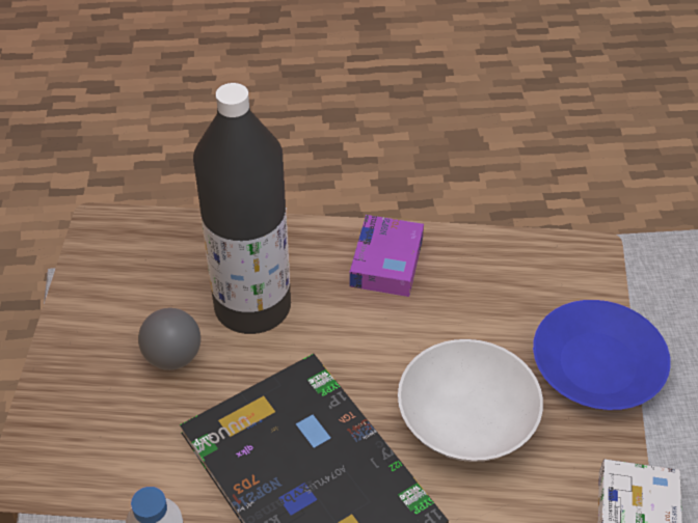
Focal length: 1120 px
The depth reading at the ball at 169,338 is 116 cm.
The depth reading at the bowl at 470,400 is 118 cm.
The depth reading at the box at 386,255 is 128 cm.
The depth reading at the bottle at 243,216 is 110 cm.
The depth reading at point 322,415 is 115 cm.
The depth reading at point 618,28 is 263 cm.
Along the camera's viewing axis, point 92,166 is 232 cm out.
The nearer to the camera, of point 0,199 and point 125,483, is point 125,483.
